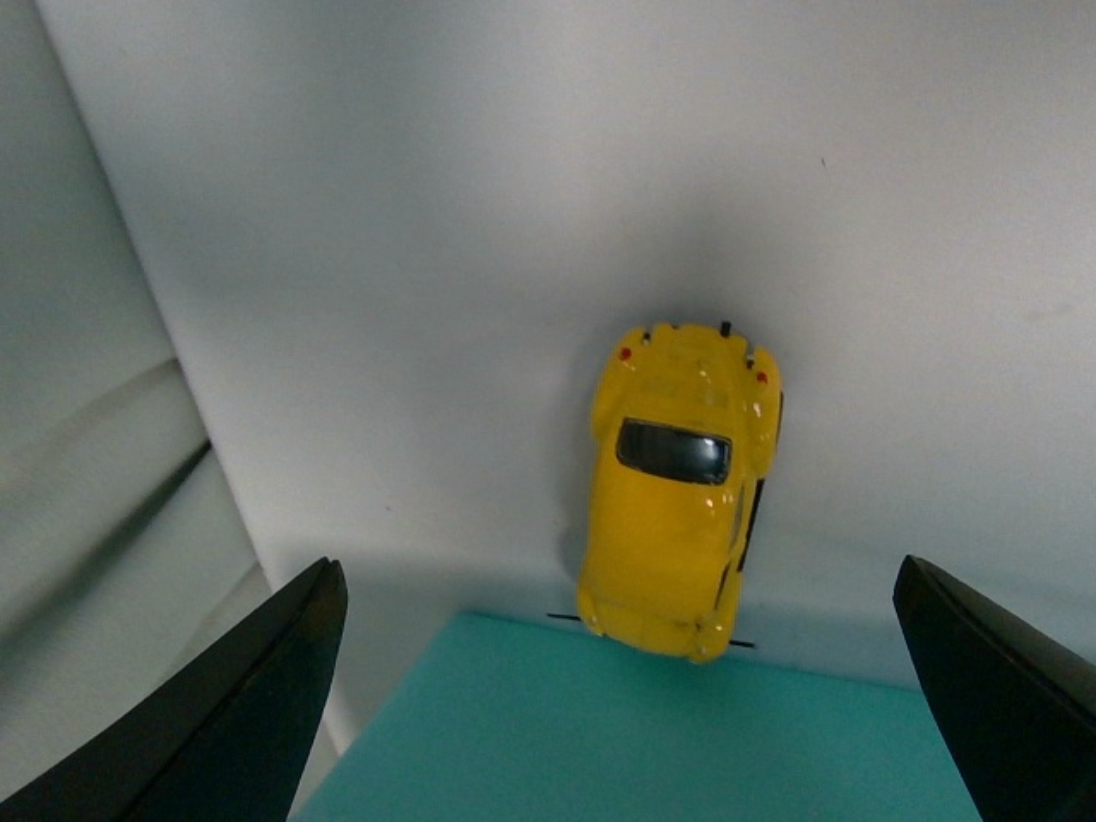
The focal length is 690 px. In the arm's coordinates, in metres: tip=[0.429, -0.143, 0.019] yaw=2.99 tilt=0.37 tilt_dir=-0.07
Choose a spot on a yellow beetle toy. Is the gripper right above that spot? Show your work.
Yellow beetle toy: pixel (684, 488)
Going straight down, the gripper lands at: (690, 374)
Offset right in the picture ≈ 0.004 m
Offset up in the picture ≈ -0.021 m
Picture right, in the arm's axes = (cos(yaw), sin(yaw)) = (cos(2.99), sin(2.99)) = (-0.989, 0.151)
Picture up, in the arm's axes = (-sin(yaw), cos(yaw)) = (-0.151, -0.989)
Move = offset right × picture right + offset up × picture up = 0.004 × (-0.989, 0.151) + (-0.021) × (-0.151, -0.989) = (-0.001, 0.021) m
New position = tip + move = (0.429, -0.143) + (-0.001, 0.021) = (0.428, -0.122) m
Distance to move = √((-0.001)² + 0.021²) = 0.021 m
Lined up (within 0.02 m)? 0.021 ≥ 0.02, so no
